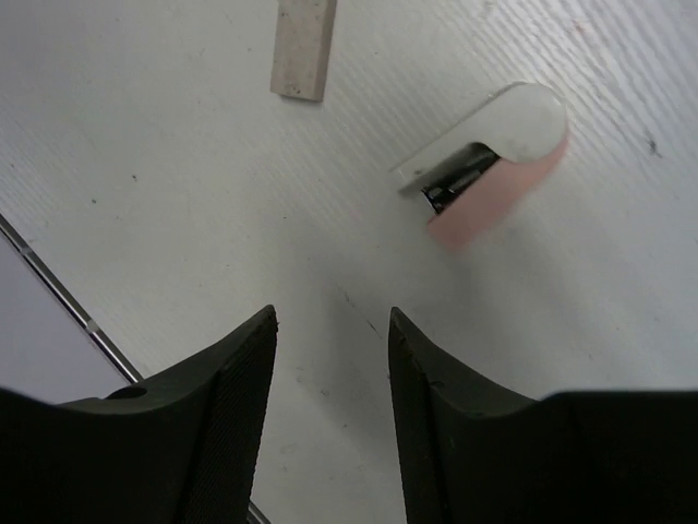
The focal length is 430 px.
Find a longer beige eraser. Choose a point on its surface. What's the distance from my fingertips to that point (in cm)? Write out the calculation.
Where the fingertips would meet: pixel (331, 316), depth ≈ 14.9 cm
Longer beige eraser: pixel (303, 49), depth ≈ 17.1 cm
Forward = object depth − fingertip depth = 17.1 − 14.9 = 2.2 cm
Right of the fingertips ≈ -1.2 cm
Down from the fingertips ≈ -10.4 cm
Distance = √(forward² + right² + down²) = √(2.2² + (-1.2)² + (-10.4)²) = 10.7 cm
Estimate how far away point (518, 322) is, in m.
0.192
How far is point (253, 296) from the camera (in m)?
0.231
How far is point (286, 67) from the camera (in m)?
0.175
